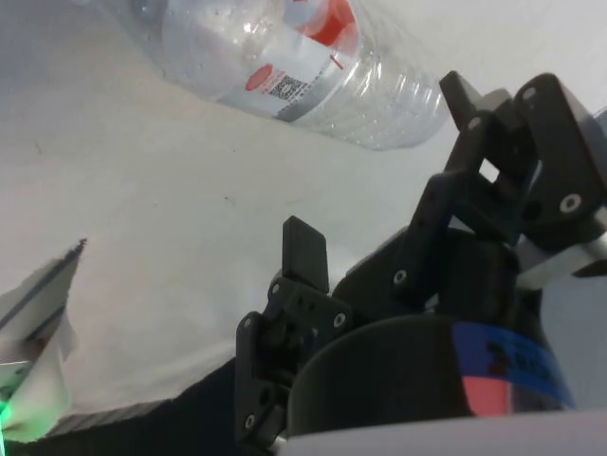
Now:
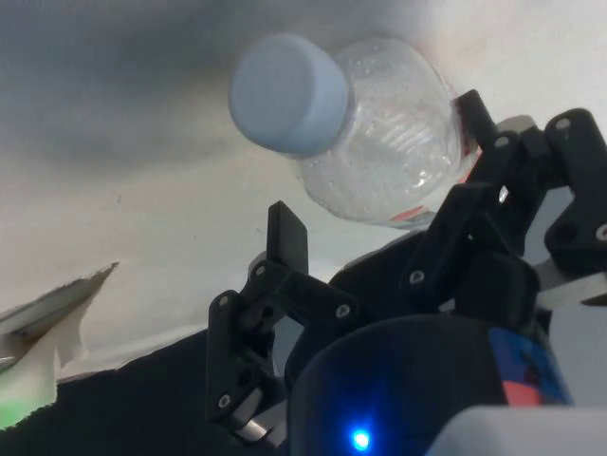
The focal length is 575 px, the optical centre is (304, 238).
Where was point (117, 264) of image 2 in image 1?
[85, 241]
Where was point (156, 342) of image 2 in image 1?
[199, 363]
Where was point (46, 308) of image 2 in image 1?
[46, 306]
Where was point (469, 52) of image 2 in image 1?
out of view
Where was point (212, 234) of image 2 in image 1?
[174, 201]
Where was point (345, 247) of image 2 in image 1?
[354, 229]
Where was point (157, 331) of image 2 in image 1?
[192, 346]
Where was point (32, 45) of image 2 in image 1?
out of view
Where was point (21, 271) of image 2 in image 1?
out of view
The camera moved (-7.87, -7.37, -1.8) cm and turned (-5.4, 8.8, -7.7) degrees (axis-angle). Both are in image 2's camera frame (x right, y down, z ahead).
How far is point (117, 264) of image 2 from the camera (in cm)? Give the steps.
Same point in image 1: (85, 241)
Lens distortion: small
Corrected for the turn = (85, 241) rotated by (5.4, -8.8, 7.7) degrees = (-19, 147)
Disparity in x = -19 - 117 = -136 px
Pixels from centre = -19 - 304 = -323 px
Depth = (focal length · move right - pixels from centre · move ahead) / disparity = (575 · (-7.87) - (-323) · (-1.8)) / (-136) = (-4525.25 - 581.4) / (-136) = -5106.65 / (-136) = 37.5 cm
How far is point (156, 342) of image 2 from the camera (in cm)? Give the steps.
Same point in image 1: (199, 363)
Lens distortion: small
Corrected for the turn = (199, 363) rotated by (5.4, -8.8, 7.7) degrees = (94, 290)
Disparity in x = 94 - 156 = -62 px
Pixels from centre = 94 - 304 = -210 px
Depth = (focal length · move right - pixels from centre · move ahead) / disparity = (575 · (-7.87) - (-210) · (-1.8)) / (-62) = (-4525.25 - 378) / (-62) = -4903.25 / (-62) = 79.1 cm
